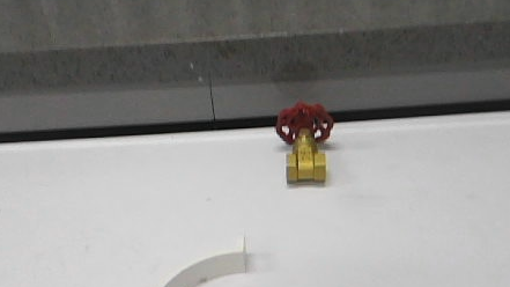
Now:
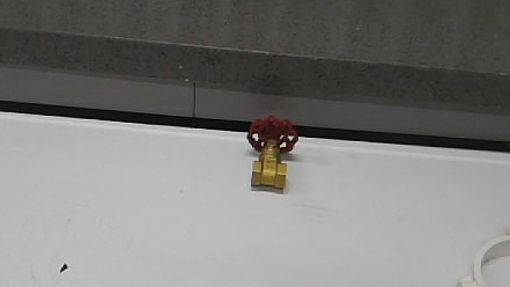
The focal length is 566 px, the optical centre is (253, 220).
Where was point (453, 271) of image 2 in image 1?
out of view
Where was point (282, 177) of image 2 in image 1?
[322, 168]
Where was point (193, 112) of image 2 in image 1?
[213, 114]
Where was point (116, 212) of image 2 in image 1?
[138, 233]
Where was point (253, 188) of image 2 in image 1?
[290, 185]
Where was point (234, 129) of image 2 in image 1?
[260, 125]
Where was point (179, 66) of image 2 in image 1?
[191, 64]
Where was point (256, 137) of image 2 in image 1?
[286, 129]
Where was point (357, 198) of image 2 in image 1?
[412, 181]
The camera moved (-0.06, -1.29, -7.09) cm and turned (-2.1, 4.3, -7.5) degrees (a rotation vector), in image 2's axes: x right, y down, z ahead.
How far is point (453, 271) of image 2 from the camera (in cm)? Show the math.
Same point in image 1: out of view, so can't triangulate
Depth by eye ≈ 48.9 cm
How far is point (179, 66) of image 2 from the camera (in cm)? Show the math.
Same point in image 1: (191, 64)
Lens distortion: small
Without the rotation = (191, 64) rotated by (2.1, -4.3, 7.5) degrees = (170, 30)
Shift in y = 30 - 66 = -36 px
Pixels from centre = 30 - 220 = -190 px
Depth = (focal length * move down - pixels from centre * move ahead) / shift = (566 * (-1.29) - (-190) * (-7.09)) / (-36) = (-730.14 - 1347.1) / (-36) = -2077.24 / (-36) = 57.7 cm
